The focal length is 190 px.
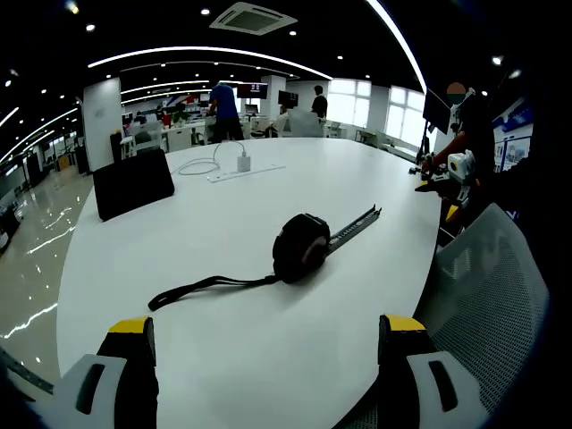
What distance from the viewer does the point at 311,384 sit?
0.471ft

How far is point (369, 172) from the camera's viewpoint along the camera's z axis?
2.594ft

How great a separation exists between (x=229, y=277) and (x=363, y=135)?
5.35m

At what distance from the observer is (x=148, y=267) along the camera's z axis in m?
0.26

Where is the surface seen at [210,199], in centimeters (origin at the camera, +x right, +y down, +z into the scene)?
(-15.9, -6.6, 44.8)

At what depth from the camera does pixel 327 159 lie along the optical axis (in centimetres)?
87.3

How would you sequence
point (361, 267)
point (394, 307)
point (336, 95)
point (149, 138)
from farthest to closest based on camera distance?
point (336, 95) → point (149, 138) → point (361, 267) → point (394, 307)

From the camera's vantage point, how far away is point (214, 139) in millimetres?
2948

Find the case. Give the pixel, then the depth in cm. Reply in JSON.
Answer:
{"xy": [301, 248], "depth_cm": 22.6}

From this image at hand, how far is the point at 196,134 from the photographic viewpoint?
9.967 feet

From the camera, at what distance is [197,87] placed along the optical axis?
499.1 centimetres

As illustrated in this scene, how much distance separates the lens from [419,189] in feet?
1.36

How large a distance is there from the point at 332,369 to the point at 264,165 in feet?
2.19

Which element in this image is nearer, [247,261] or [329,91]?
[247,261]

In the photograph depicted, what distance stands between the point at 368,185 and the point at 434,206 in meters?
0.31

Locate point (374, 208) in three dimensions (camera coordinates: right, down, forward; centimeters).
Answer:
(25.4, -4.5, 43.3)

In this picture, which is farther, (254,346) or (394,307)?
(394,307)

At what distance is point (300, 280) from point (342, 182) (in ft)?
1.50
